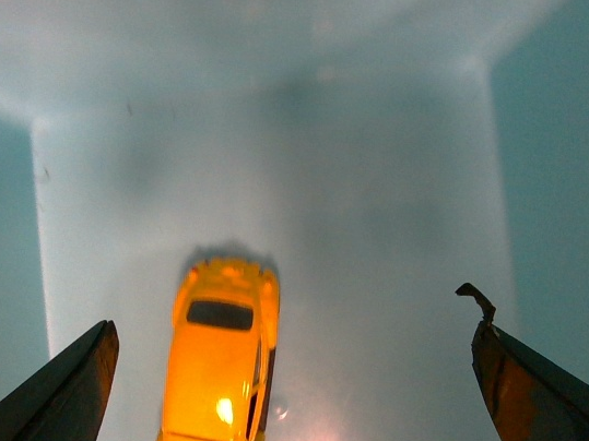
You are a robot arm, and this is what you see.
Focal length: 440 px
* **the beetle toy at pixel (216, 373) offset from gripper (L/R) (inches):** left: 0.8
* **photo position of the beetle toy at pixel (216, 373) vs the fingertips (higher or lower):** lower
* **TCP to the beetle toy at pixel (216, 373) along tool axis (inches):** 1.6
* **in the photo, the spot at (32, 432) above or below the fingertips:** below
